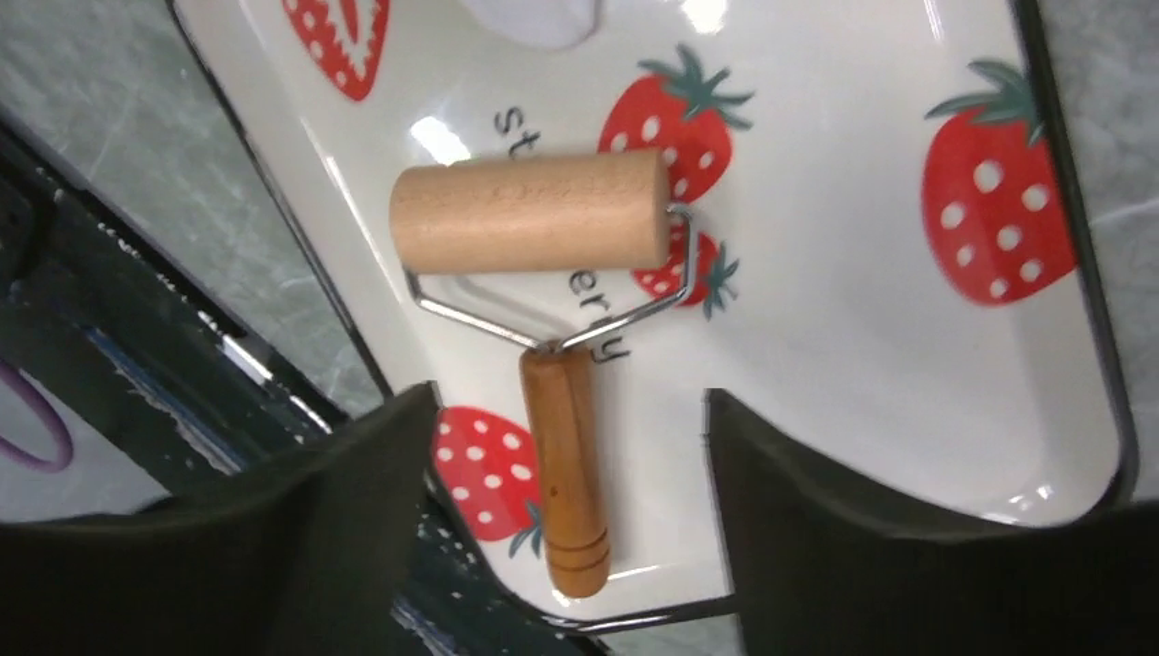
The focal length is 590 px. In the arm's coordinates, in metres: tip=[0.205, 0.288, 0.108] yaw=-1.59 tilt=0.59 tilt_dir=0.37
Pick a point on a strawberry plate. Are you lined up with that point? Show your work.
Strawberry plate: at (887, 313)
Going straight down, the gripper lands at: (637, 296)
Offset right in the image ≈ 0.093 m
Offset up in the image ≈ -0.001 m
Image right, in the arm's axes = (cos(yaw), sin(yaw)) = (cos(-1.59), sin(-1.59)) = (-0.019, -1.000)
Image up, in the arm's axes = (-sin(yaw), cos(yaw)) = (1.000, -0.019)
Move = offset right · image right + offset up · image up = 0.093 · (-0.019, -1.000) + (-0.001) · (1.000, -0.019) = (-0.003, -0.093) m
New position = tip + move = (0.205, 0.288) + (-0.003, -0.093) = (0.202, 0.195) m
Distance to move = √((-0.003)² + (-0.093)²) = 0.093 m
Lined up (within 0.02 m)? 0.093 ≥ 0.02, so no
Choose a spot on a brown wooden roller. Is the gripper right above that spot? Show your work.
Brown wooden roller: at (556, 372)
Going straight down, the gripper lands at: (637, 296)
Offset right in the image ≈ -0.026 m
Offset up in the image ≈ -0.024 m
Image right, in the arm's axes = (cos(yaw), sin(yaw)) = (cos(-1.59), sin(-1.59)) = (-0.019, -1.000)
Image up, in the arm's axes = (-sin(yaw), cos(yaw)) = (1.000, -0.019)
Move = offset right · image right + offset up · image up = -0.026 · (-0.019, -1.000) + (-0.024) · (1.000, -0.019) = (-0.024, 0.026) m
New position = tip + move = (0.205, 0.288) + (-0.024, 0.026) = (0.181, 0.314) m
Distance to move = √((-0.024)² + 0.026²) = 0.035 m
Lined up (within 0.02 m)? 0.035 ≥ 0.02, so no
